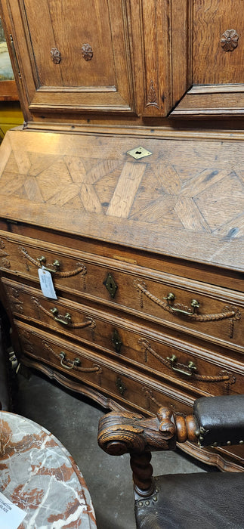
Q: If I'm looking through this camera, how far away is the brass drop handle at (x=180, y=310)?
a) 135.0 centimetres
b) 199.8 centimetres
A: a
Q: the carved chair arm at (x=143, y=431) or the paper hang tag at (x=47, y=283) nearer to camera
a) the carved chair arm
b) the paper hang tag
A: a
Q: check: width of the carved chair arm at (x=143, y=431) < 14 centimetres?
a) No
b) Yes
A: b
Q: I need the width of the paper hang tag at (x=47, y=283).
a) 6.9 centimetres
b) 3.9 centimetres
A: b
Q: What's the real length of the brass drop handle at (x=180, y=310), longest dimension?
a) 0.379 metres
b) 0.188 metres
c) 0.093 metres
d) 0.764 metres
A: c
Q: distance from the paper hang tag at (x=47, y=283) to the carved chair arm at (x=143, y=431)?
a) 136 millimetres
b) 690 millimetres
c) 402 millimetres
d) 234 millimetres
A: b
